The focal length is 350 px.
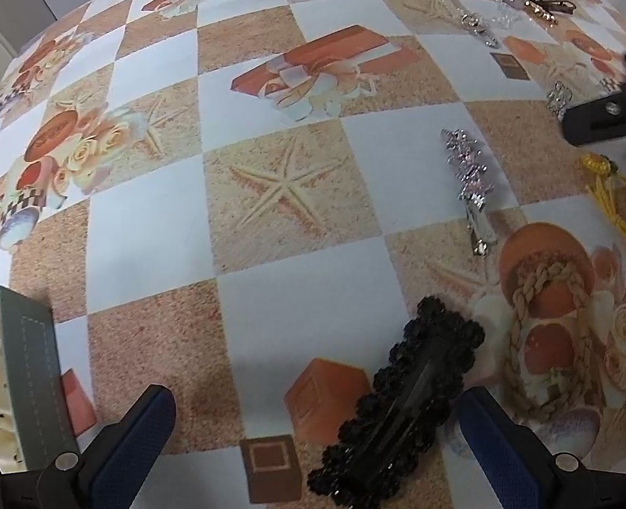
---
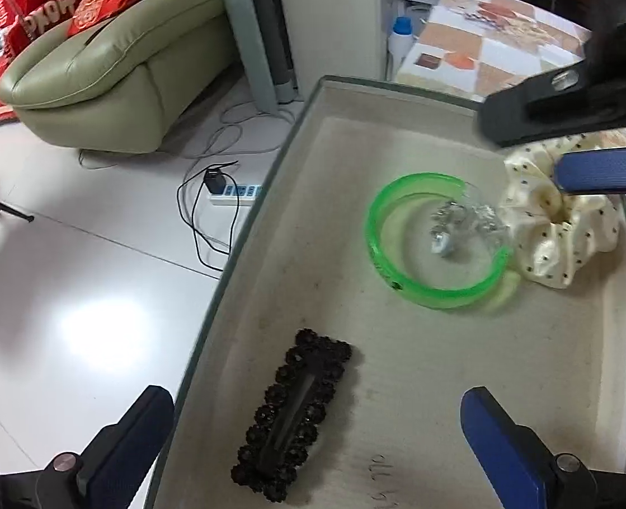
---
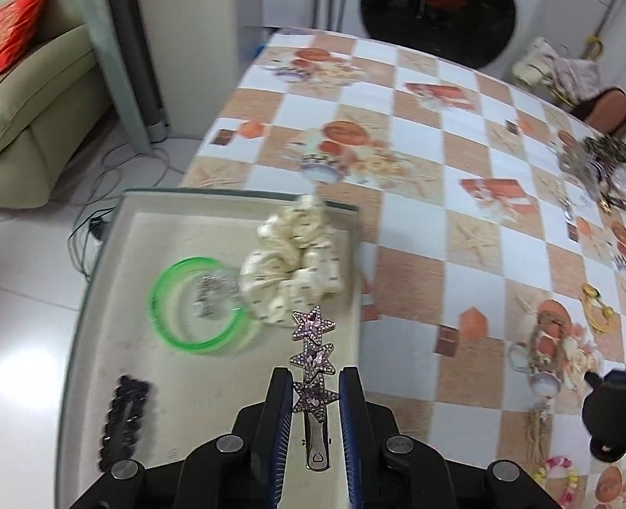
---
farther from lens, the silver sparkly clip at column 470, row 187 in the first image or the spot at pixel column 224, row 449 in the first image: the silver sparkly clip at column 470, row 187 in the first image
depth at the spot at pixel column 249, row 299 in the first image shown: 12.5 cm
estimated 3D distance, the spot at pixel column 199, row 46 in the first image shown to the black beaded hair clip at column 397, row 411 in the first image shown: 23.0 cm
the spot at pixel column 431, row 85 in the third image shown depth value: 43.6 cm
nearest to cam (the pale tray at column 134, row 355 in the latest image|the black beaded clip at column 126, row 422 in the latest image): the black beaded clip
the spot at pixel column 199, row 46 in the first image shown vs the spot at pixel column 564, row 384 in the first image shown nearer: the spot at pixel column 564, row 384 in the first image shown
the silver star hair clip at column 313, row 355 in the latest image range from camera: 12.5 cm
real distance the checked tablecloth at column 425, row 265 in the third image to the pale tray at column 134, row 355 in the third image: 25.8 cm
